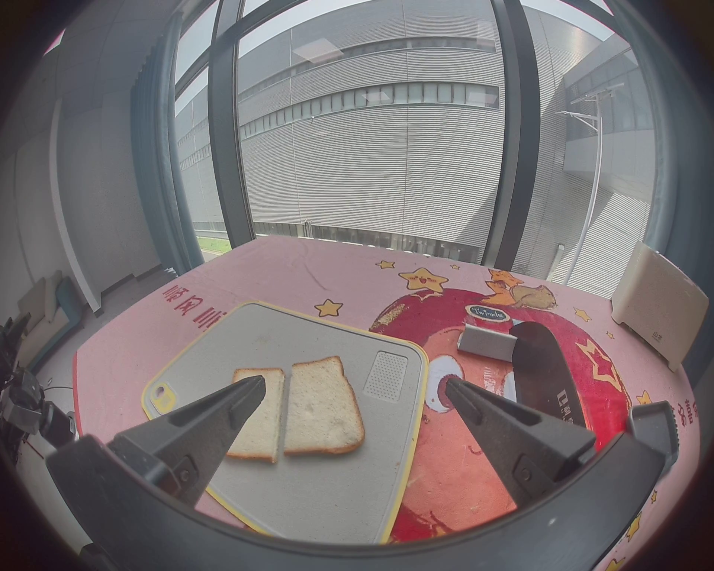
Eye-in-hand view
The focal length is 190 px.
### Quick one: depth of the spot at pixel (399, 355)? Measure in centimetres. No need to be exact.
19 centimetres

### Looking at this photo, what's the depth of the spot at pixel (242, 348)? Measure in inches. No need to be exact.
7 inches

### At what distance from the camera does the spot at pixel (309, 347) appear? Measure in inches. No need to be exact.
8 inches

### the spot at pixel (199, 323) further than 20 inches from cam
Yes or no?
No

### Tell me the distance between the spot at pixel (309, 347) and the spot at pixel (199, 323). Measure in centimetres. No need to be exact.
18 centimetres

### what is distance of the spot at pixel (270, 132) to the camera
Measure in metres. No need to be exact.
0.79 metres

